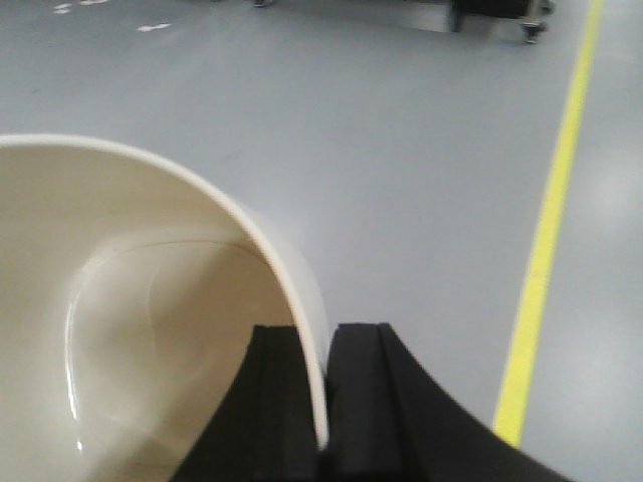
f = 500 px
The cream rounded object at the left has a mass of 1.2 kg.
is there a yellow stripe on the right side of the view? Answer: Yes, there is one.
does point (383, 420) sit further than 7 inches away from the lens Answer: Nope.
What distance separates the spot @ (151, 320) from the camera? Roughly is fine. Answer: Around 6 inches.
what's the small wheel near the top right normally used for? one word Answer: Rolling
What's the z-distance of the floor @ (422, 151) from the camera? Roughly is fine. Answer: Around 68 inches.
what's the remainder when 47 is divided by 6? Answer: The remainder is 5.
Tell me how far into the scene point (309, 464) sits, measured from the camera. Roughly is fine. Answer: Around 3 inches.
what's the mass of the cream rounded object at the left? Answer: It's 1.2 kg.
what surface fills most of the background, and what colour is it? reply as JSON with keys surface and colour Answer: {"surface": "floor", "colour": "grey"}
